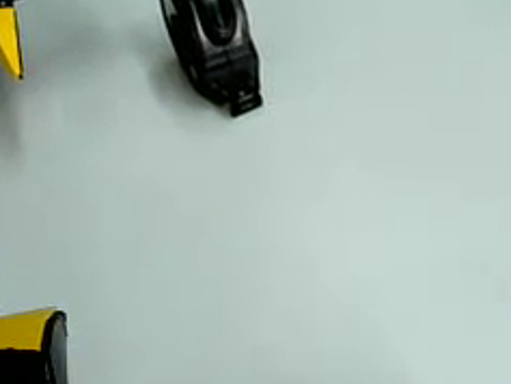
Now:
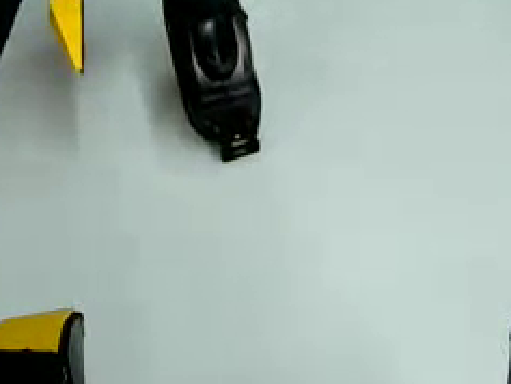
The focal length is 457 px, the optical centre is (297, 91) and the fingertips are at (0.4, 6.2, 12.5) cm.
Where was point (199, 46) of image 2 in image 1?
[204, 14]
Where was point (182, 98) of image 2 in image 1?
[183, 69]
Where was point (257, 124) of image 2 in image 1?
[258, 83]
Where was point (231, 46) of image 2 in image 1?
[231, 14]
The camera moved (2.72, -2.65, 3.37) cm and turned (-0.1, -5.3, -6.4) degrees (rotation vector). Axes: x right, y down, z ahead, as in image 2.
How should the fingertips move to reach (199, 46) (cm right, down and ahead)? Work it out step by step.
In image 1: (204, 14)
Lens distortion: small
With the camera's turn undone = (204, 14) rotated by (0.1, 5.3, 6.4) degrees = (256, 7)
Disparity in x = 256 − 199 = 57 px
Pixels from centre = 256 − 297 = -41 px
Depth = (focal length × move right − pixels from centre × move ahead) ÷ disparity = (457 × 2.72 − (-41) × 3.37) ÷ 57 = (1243.04 − (-138.17)) ÷ 57 = 1381.21 ÷ 57 = 24.2 cm
Right of the camera = (x − centre x) × depth ÷ focal length = (199 − 297) × 24.2 ÷ 457 = -5.2 cm
Down from the camera = (y − centre y) × depth ÷ focal length = (46 − 91) × 24.2 ÷ 457 = -2.4 cm
From the fingertips = (right, down, depth) − fingertips = (-5.2, -2.4, 24.2) − (0.4, 6.2, 12.5) = (-5.6, -8.6, 11.7) cm
If I closed now, would that point be between the fingertips? no
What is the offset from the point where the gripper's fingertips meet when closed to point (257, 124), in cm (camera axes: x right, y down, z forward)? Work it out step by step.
In image 1: (258, 83)
Lens distortion: small
With the camera's turn undone = (258, 83) rotated by (0.1, 5.3, 6.4) degrees = (301, 80)
Disparity in x = 301 − 257 = 44 px
Pixels from centre = 301 − 297 = 4 px
Depth = (focal length × move right − pixels from centre × move ahead) ÷ disparity = (457 × 2.72 − 4 × 3.37) ÷ 44 = (1243.04 − 13.48) ÷ 44 = 1229.56 ÷ 44 = 27.9 cm
Right of the camera = (x − centre x) × depth ÷ focal length = (257 − 297) × 27.9 ÷ 457 = -2.4 cm
Down from the camera = (y − centre y) × depth ÷ focal length = (124 − 91) × 27.9 ÷ 457 = 2.0 cm
From the fingertips = (right, down, depth) − fingertips = (-2.4, 2.0, 27.9) − (0.4, 6.2, 12.5) = (-2.8, -4.2, 15.4) cm
If I closed now, would that point be between the fingertips? no
